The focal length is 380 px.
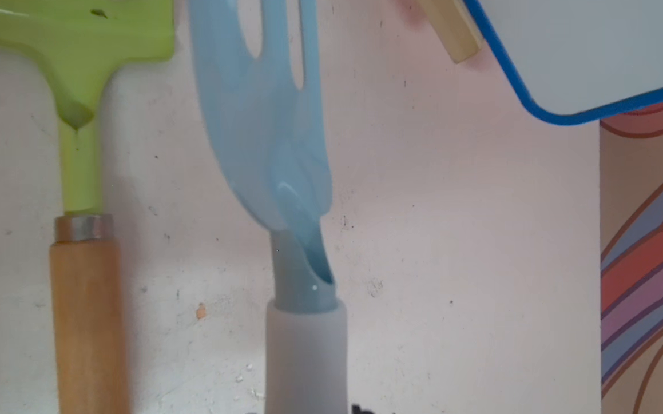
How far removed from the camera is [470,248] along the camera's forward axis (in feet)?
0.81

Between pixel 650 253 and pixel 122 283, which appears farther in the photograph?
pixel 650 253

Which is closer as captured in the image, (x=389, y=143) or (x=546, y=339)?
(x=389, y=143)

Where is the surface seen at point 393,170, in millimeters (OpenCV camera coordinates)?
(34, -19, 218)

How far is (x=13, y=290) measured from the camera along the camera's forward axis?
0.440ft

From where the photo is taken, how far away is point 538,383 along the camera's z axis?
28.0 centimetres

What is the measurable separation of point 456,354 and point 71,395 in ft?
0.67

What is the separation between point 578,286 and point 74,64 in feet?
1.12

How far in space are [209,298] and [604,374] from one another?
37.6 centimetres

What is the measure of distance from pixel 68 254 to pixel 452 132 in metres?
0.21

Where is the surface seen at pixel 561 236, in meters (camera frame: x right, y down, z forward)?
(0.169, 0.020, 0.292)

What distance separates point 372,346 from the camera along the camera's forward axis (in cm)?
21.1

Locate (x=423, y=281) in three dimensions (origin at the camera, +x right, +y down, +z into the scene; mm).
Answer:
(53, 41, 228)

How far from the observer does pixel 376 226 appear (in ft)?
0.70

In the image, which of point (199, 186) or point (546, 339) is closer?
point (199, 186)

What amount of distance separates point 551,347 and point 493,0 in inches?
8.99

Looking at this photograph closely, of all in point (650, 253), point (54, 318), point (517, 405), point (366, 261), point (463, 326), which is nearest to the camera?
point (54, 318)

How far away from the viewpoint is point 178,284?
0.16 meters

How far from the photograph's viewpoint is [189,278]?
16.4 centimetres

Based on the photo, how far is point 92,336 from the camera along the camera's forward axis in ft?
0.42

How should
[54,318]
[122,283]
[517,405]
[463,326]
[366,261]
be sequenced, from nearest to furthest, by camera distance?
[54,318] → [122,283] → [366,261] → [463,326] → [517,405]

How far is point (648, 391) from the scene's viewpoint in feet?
1.11

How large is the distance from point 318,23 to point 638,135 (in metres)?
0.31
